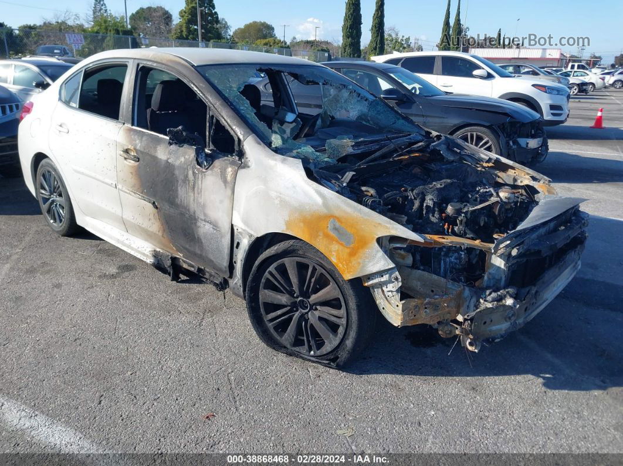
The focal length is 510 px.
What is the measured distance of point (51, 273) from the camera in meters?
4.59

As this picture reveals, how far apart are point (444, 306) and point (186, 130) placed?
104 inches

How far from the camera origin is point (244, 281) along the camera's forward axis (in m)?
3.50

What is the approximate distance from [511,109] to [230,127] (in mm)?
5664

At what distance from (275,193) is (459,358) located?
164 centimetres

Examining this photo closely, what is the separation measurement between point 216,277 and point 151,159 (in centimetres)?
100

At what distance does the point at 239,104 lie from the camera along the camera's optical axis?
11.8 ft

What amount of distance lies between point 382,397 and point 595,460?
3.64 ft

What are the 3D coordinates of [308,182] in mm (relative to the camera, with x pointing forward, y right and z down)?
(3055, -16, -300)

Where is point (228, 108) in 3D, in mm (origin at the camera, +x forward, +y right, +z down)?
(3482, -562, -846)

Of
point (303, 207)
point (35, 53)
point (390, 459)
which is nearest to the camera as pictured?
point (390, 459)

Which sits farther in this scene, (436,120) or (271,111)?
(436,120)

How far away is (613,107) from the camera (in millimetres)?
22141

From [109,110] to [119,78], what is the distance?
28 centimetres

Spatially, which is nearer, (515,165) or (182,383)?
(182,383)

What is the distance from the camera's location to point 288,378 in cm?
319

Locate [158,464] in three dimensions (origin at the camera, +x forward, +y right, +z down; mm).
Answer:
(2527, -751, 1138)

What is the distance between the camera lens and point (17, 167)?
780cm

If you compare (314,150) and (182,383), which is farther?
(314,150)

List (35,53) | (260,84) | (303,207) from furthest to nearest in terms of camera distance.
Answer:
1. (35,53)
2. (260,84)
3. (303,207)

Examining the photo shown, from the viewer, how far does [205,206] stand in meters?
3.51

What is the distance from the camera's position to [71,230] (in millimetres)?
5191

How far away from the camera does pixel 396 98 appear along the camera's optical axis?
7.65 m
